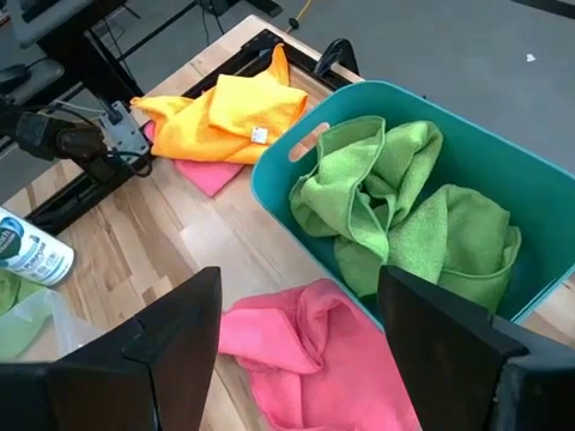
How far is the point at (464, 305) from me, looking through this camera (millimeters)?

81 mm

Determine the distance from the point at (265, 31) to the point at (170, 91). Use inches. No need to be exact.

8 in

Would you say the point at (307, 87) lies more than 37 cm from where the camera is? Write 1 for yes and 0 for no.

1

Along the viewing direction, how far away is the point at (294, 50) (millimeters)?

672 mm

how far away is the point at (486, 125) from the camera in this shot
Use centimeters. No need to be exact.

149 cm

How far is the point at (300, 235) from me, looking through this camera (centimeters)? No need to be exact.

46 cm

